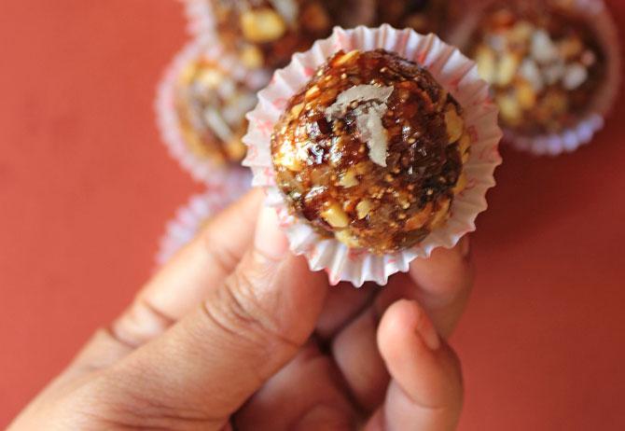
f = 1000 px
Q1. How wide does the white paper cupcake liner at (473, 169) measure?
A: 5 cm
B: 3 cm
A1. A

